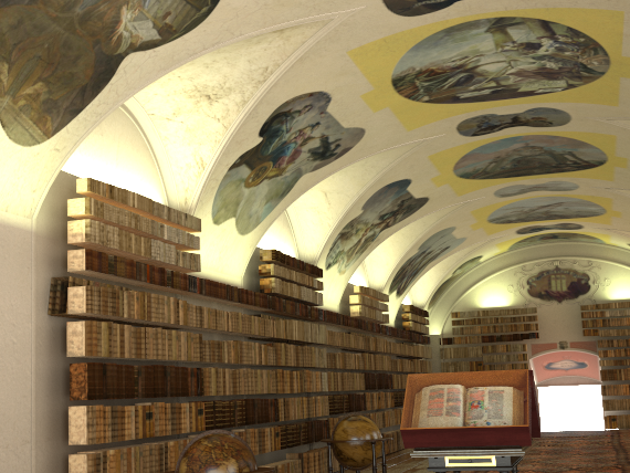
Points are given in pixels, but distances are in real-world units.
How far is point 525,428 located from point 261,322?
1034cm

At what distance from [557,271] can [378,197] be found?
58.2ft

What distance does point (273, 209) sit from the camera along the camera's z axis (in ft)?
66.0

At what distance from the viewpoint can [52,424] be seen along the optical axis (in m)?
12.8

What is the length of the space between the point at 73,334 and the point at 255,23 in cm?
495

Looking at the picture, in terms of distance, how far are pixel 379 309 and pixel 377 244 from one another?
130 inches

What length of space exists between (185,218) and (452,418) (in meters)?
7.47

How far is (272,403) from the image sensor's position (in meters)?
19.6

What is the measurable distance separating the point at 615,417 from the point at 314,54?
26634mm

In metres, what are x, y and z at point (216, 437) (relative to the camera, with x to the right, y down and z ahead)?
(-1.11, 2.26, 10.99)

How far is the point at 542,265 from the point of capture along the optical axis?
40224 millimetres

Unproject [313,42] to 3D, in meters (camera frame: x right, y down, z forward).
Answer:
(-0.03, -2.97, 14.98)

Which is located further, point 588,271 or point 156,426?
point 588,271

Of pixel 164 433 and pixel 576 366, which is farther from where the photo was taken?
pixel 576 366

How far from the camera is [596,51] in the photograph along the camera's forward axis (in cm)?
1668

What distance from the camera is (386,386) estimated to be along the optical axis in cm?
3015

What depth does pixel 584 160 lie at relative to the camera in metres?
25.2

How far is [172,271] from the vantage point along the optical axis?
50.7 ft

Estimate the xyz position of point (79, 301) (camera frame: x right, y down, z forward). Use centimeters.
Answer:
(-311, 85, 1281)

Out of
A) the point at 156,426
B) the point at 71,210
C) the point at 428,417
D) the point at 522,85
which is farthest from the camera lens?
the point at 522,85

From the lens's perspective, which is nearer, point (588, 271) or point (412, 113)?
point (412, 113)

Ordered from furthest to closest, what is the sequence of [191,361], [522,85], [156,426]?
1. [522,85]
2. [191,361]
3. [156,426]

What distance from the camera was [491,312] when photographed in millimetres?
39761
